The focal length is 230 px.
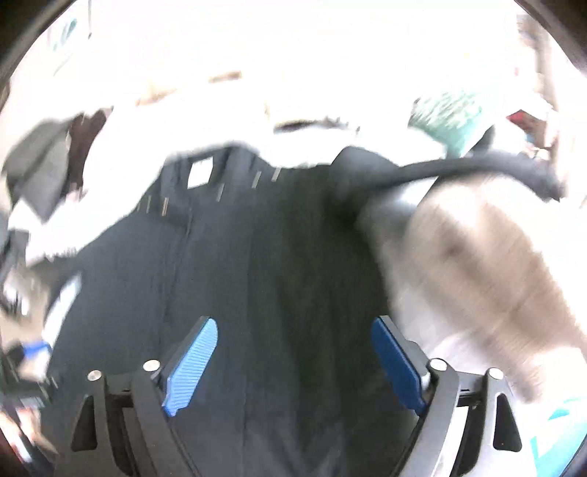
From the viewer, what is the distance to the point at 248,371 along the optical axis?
22.4 centimetres

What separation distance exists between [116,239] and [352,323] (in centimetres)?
48.6

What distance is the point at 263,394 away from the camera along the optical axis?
0.201 m

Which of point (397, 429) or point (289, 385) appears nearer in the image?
point (397, 429)

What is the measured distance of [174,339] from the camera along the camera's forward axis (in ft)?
0.749

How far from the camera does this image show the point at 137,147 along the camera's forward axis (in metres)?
0.553

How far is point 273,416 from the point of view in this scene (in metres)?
0.183

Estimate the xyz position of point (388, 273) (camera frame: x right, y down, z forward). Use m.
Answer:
(0.111, 0.023, 0.252)

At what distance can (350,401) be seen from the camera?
6.89 inches

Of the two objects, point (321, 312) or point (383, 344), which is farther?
point (321, 312)

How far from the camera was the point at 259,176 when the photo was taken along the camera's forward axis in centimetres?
43.6

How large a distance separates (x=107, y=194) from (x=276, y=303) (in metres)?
0.769

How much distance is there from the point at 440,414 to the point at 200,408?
0.802 ft

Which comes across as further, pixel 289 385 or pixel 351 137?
pixel 351 137

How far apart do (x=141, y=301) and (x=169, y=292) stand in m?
0.050

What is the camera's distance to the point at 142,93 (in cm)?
51.3

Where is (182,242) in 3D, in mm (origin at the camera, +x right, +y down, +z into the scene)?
(-185, -20, 341)
